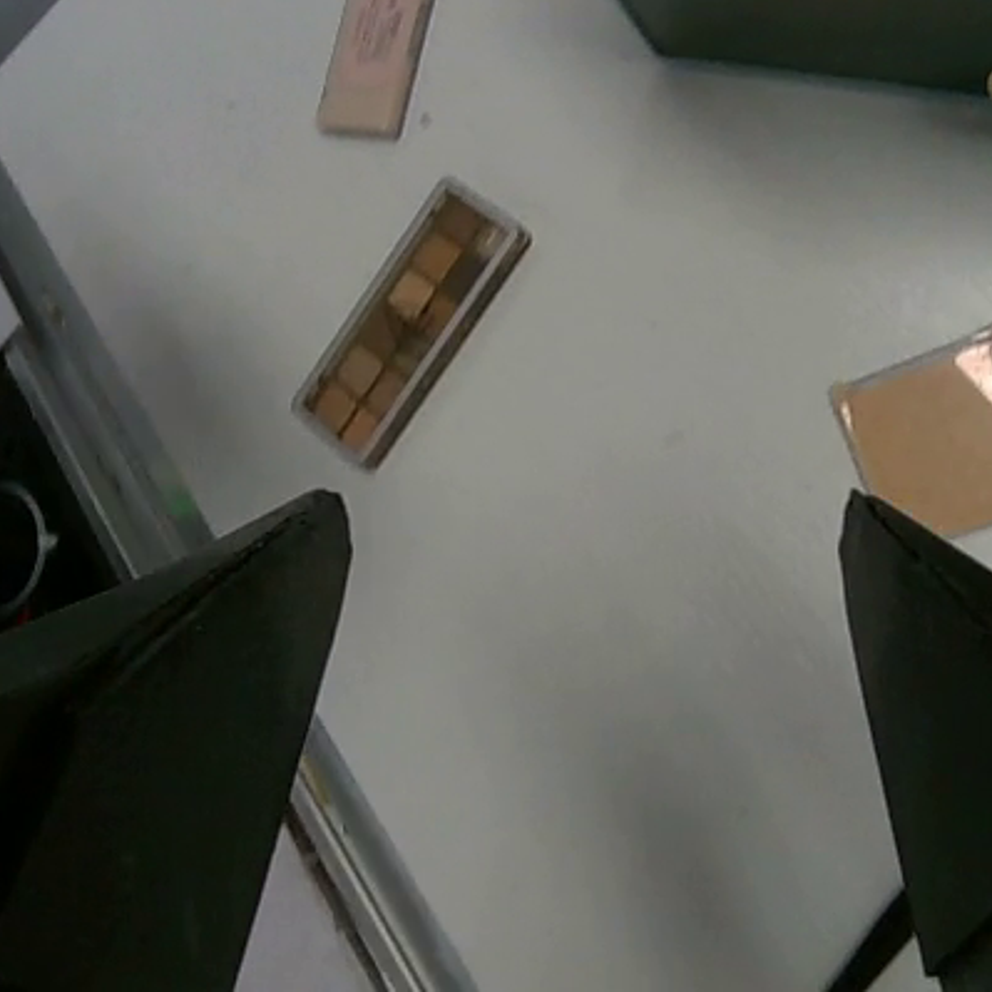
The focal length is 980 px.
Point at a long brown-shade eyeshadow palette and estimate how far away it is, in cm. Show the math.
Location: (381, 364)
Opposite edges: (334, 439), (489, 205)
Apparent size = sqrt((489 - 334)^2 + (439 - 205)^2) = 281 px
Physical size: about 12.8 cm
Depth = focal length * physical size / apparent size = 980 * 12.8 / 281 = 44.6 cm
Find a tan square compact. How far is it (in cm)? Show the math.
Location: (946, 431)
Opposite edges: (920, 359), (985, 525)
Apparent size = sqrt((985 - 920)^2 + (525 - 359)^2) = 178 px
Physical size: about 6.5 cm
Depth = focal length * physical size / apparent size = 980 * 6.5 / 178 = 35.8 cm
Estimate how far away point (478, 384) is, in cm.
43.3
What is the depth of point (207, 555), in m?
0.116
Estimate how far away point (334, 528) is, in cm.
14.5
